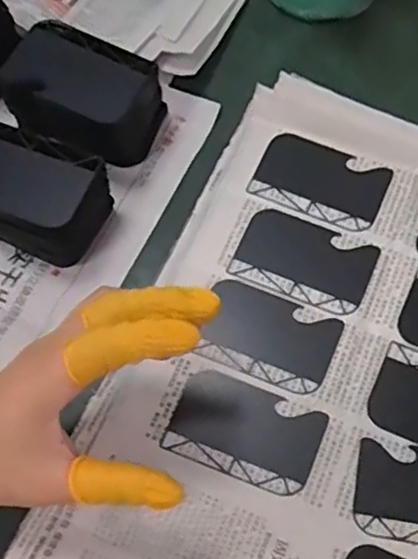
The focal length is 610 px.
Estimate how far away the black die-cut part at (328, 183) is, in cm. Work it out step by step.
Edge pixels: (262, 159), (381, 206)
Physical size ≈ 8.5 cm
Size in pixels = √((381 − 262)² + (206 − 159)²) = 128 px
Distance from the camera = focal length × physical size / size in pixels = 610 × 8.5 / 128 = 40.5 cm
